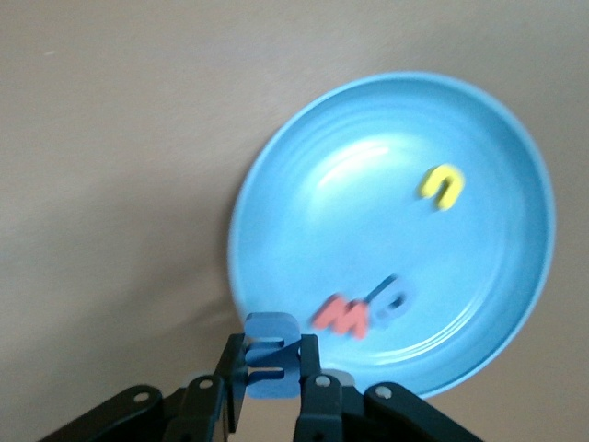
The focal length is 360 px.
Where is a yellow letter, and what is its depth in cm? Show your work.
Position in the image: (442, 185)
Edges: (427, 175), (458, 195)
Apparent size = sqrt((458 - 427)**2 + (195 - 175)**2) = 37 px
Physical size ~ 2.4 cm
Distance from the camera = focal length * physical size / apparent size = 360 * 2.4 / 37 = 23.4 cm
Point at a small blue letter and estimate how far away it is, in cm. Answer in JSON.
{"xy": [271, 355], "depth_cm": 15.0}
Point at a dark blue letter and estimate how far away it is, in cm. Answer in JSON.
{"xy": [393, 298], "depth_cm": 22.9}
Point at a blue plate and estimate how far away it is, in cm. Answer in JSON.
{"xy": [497, 128], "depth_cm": 20.8}
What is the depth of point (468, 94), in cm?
19.7
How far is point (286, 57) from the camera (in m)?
0.202
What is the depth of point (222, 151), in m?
0.205
